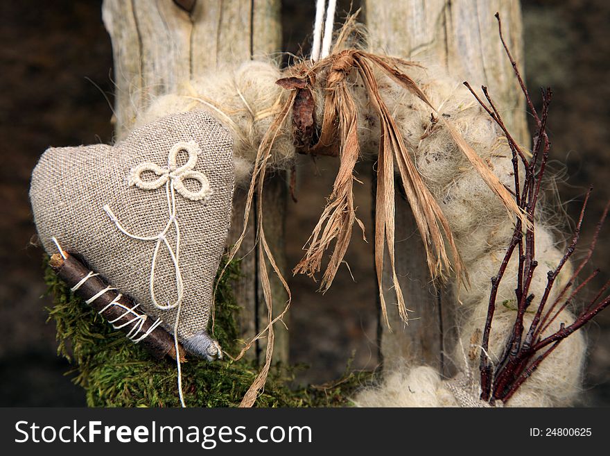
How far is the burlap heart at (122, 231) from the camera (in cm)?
37.8
